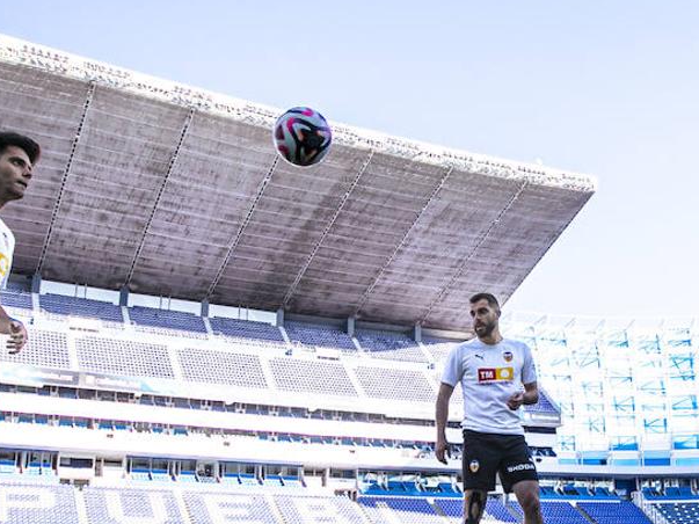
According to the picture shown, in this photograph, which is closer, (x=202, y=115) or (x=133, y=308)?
(x=202, y=115)

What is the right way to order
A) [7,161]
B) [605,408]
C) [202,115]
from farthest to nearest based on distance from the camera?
[605,408], [202,115], [7,161]

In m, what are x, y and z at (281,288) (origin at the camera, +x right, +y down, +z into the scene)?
(-3.13, 1.24, 43.38)

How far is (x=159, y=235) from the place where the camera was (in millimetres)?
38550

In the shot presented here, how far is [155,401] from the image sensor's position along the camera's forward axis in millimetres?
39086

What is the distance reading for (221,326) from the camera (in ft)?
144

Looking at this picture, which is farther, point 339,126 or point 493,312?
point 339,126

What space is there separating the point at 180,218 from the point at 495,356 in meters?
31.3

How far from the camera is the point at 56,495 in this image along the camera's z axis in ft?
108

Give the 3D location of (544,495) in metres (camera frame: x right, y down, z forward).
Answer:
(9.80, 11.76, 44.60)

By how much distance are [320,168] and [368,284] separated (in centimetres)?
936

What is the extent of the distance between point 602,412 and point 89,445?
2550cm

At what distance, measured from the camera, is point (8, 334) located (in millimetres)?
5743

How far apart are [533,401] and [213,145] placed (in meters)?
28.2

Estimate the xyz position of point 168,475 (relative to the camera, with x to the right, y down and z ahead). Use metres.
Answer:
(-7.33, 8.81, 38.35)

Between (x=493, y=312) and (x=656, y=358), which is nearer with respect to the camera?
(x=493, y=312)

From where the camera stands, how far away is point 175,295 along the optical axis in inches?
1708

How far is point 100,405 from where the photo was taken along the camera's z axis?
3774 cm

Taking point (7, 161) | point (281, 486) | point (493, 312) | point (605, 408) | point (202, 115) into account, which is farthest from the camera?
point (605, 408)

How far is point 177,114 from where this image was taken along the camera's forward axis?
3297 cm

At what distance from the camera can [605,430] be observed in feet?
152

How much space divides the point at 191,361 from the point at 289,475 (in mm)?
6639

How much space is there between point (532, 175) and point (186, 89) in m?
14.7
